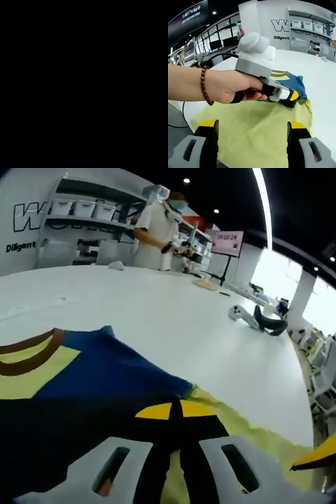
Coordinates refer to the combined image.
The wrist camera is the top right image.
- distance from camera to the point at (271, 35)? Answer in cm. Number only.
= 220.2
- the camera and the point at (248, 69) less than 6 cm apart? Write 1 for yes and 0 for no.
= 0
- How far does the yellow template @ (257, 130) lie from the point of view of this shot? Answer in cm. Number only.
= 16.1
- Give the depth of the point at (240, 126) relative to the camera. Answer in cm. Number only.
= 17.5
- What distance is there between the point at (240, 126) and the yellow template @ (257, 130)? Answer in cm. Number only.
= 4.9
- When you look at this picture and think about how far things are from the camera, which would you say is nearer, the point at (220, 43) or the point at (196, 110)?
= point at (196, 110)
- is the camera less than 6.5 cm away from the point at (273, 137)
Write 1 for yes and 0 for no.
= 0
